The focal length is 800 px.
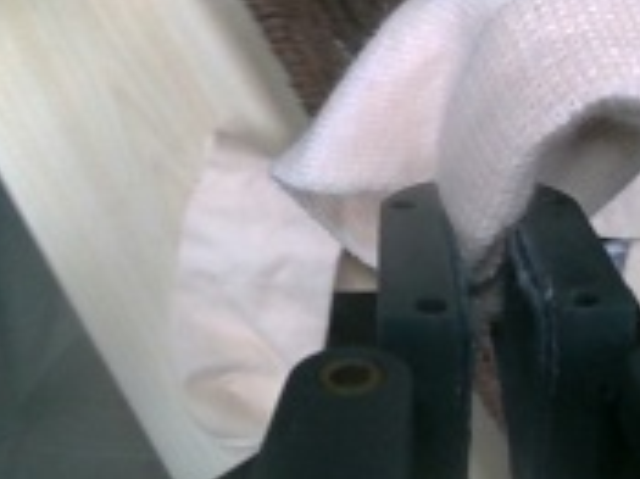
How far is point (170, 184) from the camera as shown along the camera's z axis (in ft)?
1.275

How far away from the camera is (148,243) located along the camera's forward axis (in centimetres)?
39.1

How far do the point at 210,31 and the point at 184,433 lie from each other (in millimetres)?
193

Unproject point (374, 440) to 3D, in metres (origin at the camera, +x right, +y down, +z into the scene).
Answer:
(0.005, 0.016, 0.064)

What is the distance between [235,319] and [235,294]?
12 millimetres

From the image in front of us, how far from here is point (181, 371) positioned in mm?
390

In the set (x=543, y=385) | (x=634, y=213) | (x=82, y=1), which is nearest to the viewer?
(x=543, y=385)

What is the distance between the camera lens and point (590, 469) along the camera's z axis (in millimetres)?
78

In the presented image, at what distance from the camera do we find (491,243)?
10.0 centimetres

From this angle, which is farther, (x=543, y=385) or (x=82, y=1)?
(x=82, y=1)

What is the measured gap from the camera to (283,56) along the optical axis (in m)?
0.259

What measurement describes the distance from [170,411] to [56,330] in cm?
16.7

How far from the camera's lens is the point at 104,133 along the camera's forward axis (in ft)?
1.286

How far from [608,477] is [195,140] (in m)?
0.329

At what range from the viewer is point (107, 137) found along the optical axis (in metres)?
0.392

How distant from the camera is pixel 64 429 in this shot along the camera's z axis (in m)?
0.533

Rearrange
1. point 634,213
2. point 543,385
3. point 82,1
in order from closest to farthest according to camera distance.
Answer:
point 543,385 → point 634,213 → point 82,1

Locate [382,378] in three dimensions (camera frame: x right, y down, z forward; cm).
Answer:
(0.6, 1.2, 7.2)

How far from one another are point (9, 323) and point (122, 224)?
161 millimetres

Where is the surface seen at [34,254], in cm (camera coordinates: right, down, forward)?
(-17.0, 0.8, 50.1)

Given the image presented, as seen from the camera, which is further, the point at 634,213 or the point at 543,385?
the point at 634,213

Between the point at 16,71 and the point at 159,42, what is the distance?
0.072m
